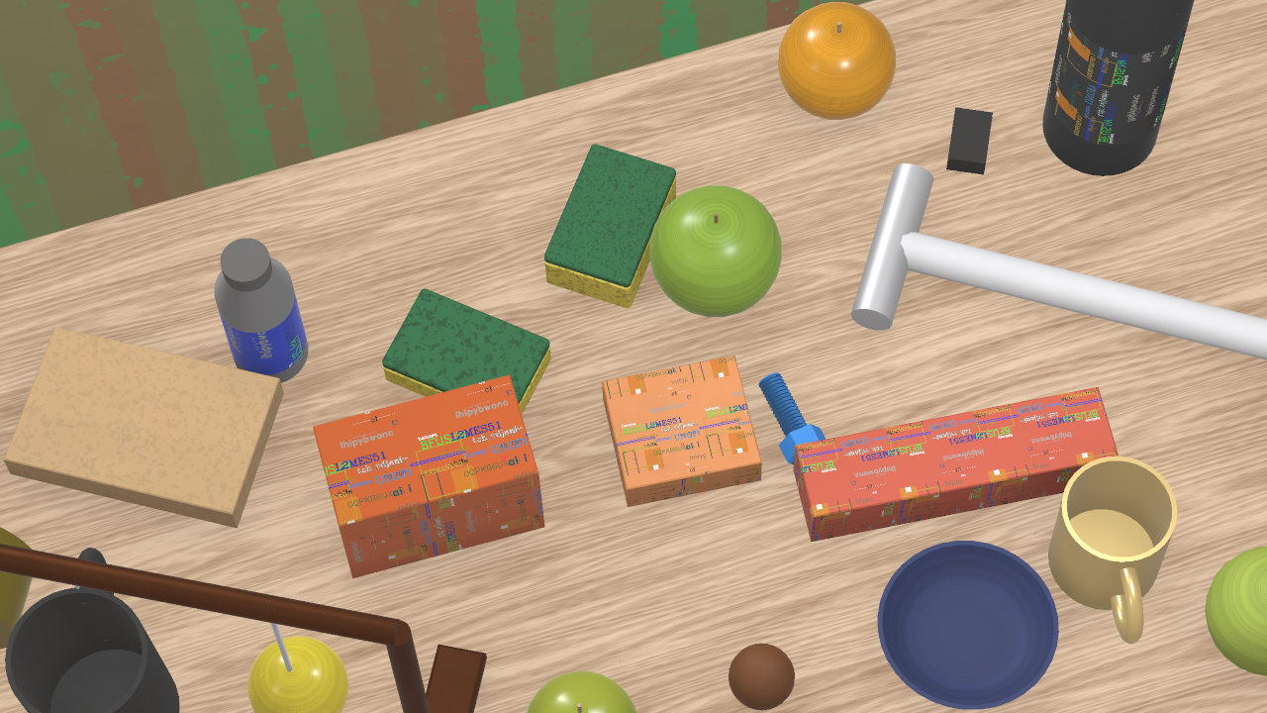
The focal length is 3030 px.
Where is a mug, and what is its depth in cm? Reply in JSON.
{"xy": [1113, 538], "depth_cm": 186.7}
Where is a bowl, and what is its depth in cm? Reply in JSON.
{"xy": [968, 625], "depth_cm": 184.3}
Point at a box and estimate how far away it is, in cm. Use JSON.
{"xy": [431, 475], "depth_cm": 180.7}
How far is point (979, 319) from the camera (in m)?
1.940
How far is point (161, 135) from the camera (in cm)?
230.1
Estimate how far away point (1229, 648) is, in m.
1.793
